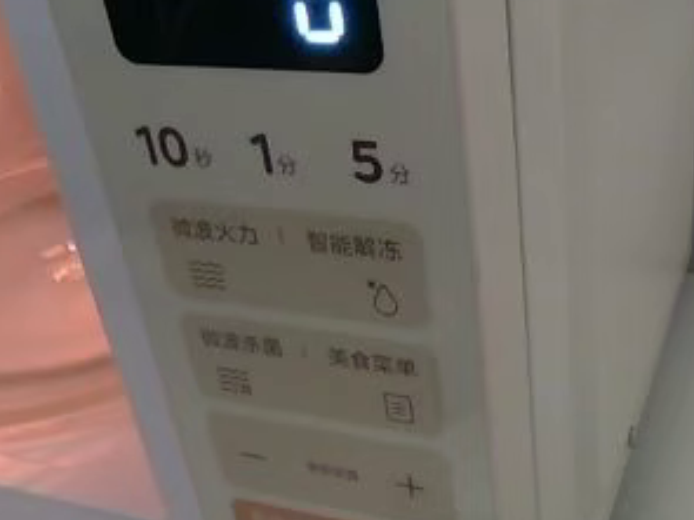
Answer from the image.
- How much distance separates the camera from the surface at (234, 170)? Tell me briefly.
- From where the picture was taken, the surface at (234, 170) is about 178 mm away.
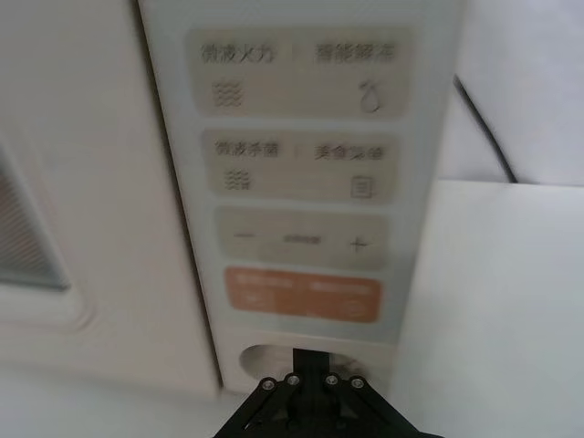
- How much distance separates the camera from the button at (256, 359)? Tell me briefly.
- From where the picture was taken, the button at (256, 359) is about 169 mm away.
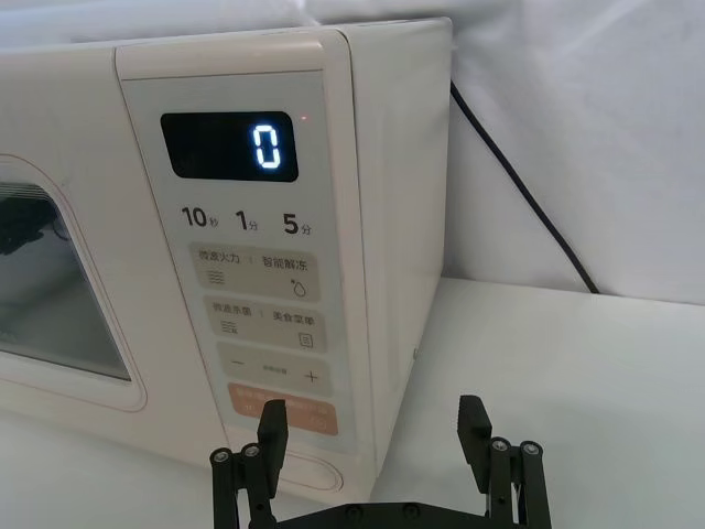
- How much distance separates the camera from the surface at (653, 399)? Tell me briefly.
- From where the picture was taken, the surface at (653, 399) is about 321 mm away.
